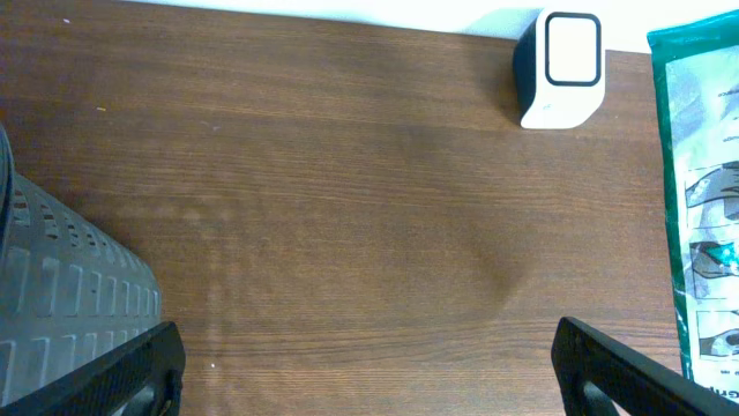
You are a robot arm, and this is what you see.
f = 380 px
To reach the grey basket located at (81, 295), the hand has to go left.
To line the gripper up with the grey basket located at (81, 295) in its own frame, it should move 15.7 centimeters to the left and 5.9 centimeters down.
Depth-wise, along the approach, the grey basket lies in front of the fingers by 9.0 centimeters.
